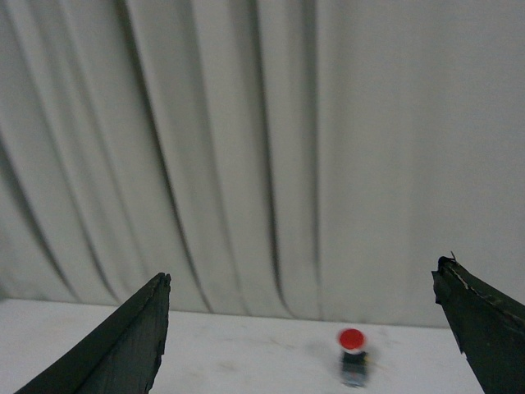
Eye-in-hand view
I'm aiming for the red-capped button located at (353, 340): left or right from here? right
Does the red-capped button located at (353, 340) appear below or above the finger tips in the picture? below
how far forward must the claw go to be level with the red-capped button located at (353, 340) 22.1 cm
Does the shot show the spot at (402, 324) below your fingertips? yes
